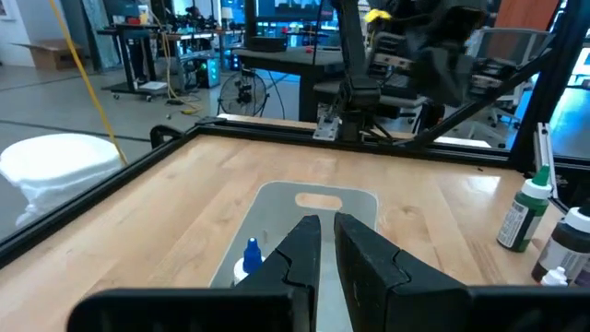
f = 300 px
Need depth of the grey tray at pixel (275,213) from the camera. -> Somewhere near 380 millimeters.
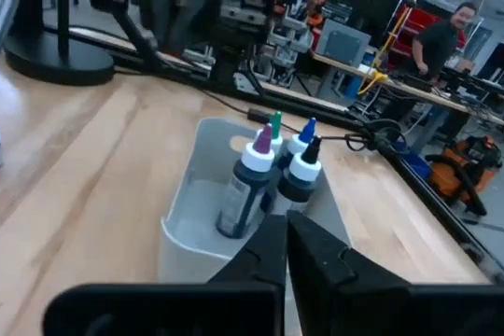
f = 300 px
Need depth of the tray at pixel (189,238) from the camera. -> Somewhere near 286 millimeters.
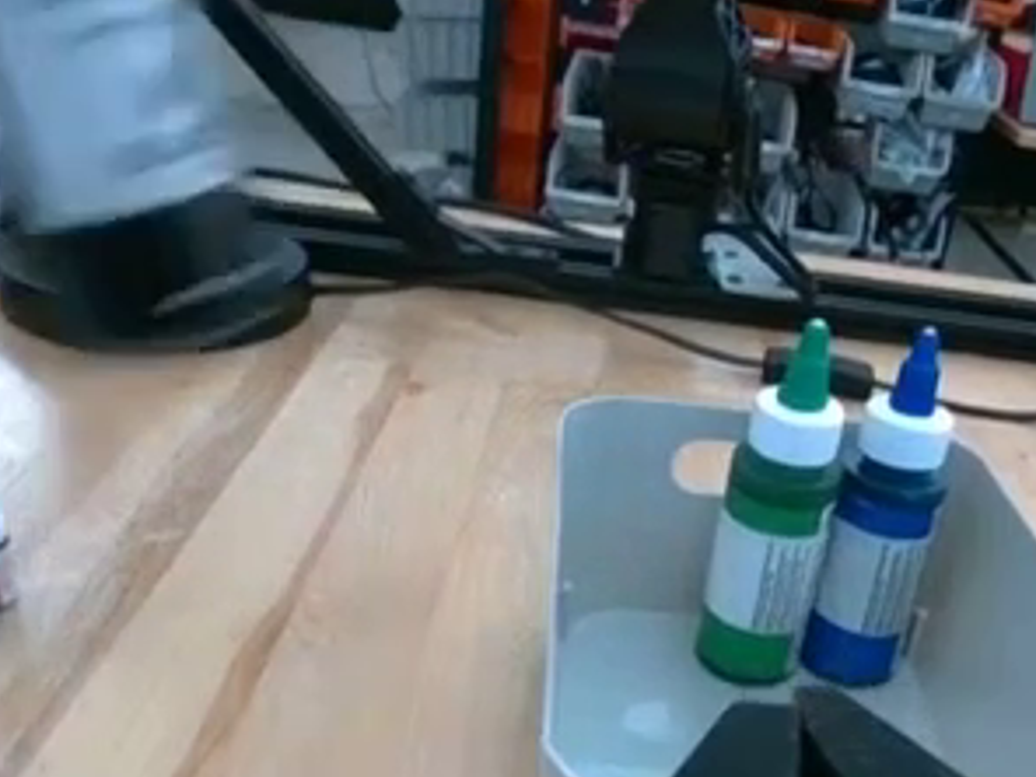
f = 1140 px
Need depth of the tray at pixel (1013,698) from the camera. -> Somewhere near 319 millimeters.
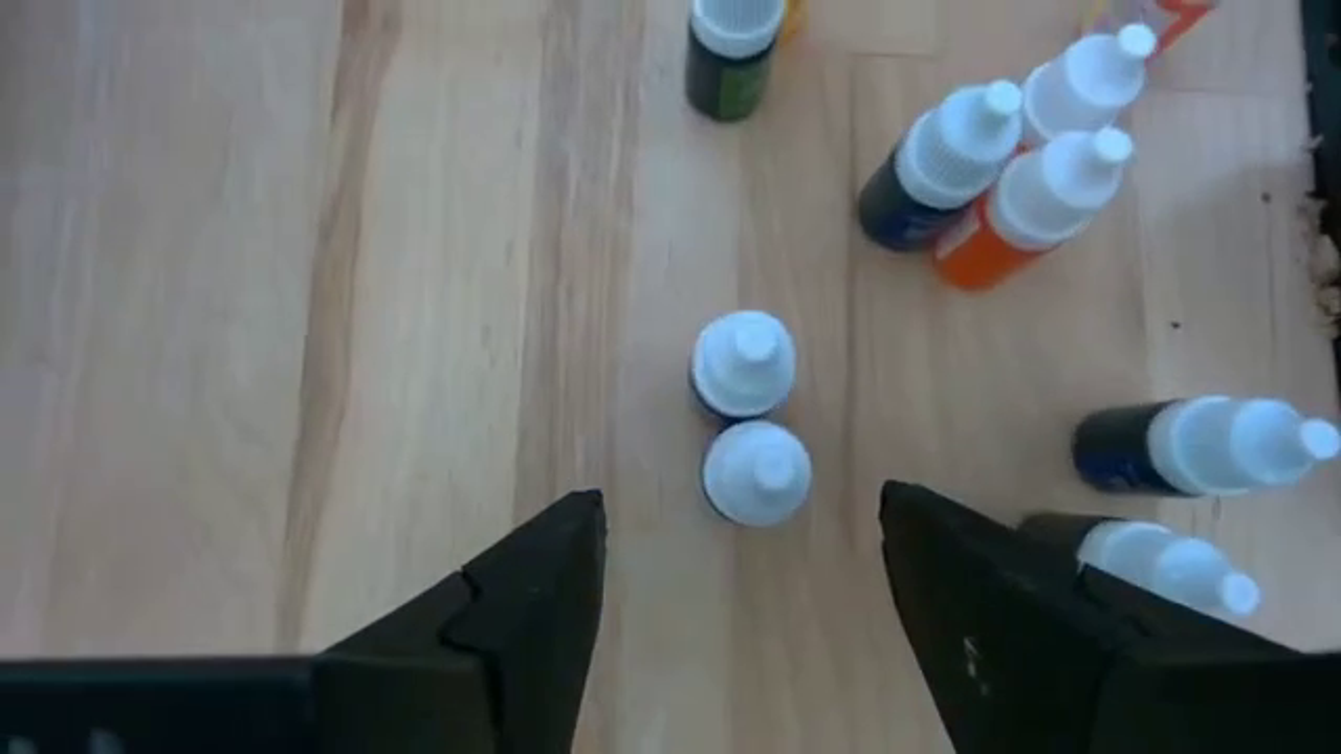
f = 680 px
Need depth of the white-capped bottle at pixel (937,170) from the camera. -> Somewhere near 121 millimeters.
